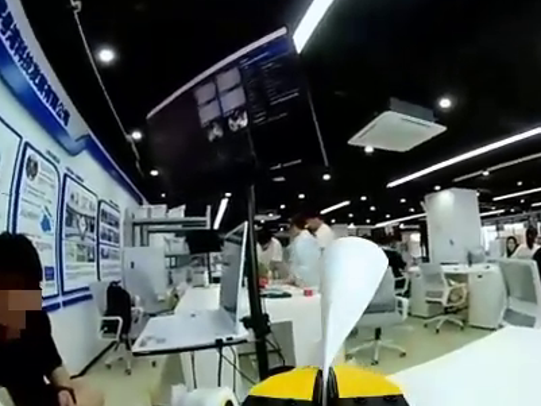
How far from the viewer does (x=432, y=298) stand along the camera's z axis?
10.244ft

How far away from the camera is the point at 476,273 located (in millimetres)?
2731

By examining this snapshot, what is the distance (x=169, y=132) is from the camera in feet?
2.85

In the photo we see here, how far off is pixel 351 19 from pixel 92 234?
3.49m

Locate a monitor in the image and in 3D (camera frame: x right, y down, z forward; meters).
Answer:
[236,277], at (-0.082, 0.170, 0.645)

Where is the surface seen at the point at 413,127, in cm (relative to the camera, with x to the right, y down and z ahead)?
(160.6, -92.8, 292.3)

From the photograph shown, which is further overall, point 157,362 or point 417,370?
point 157,362

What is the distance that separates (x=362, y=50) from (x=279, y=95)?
7.403 feet

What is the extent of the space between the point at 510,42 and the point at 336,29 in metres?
1.75

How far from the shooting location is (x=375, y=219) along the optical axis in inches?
214.69

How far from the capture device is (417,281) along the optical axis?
3.65 m

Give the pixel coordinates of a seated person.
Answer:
(7, 344)

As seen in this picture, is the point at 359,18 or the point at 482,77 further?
the point at 482,77

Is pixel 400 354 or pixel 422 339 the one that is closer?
pixel 400 354

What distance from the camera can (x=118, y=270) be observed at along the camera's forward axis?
3834 millimetres

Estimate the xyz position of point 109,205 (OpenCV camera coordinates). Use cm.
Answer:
(-237.0, -3.7, 370.0)

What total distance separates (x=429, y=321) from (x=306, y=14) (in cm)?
388.7

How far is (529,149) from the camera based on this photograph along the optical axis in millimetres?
3526

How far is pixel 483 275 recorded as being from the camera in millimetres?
2635
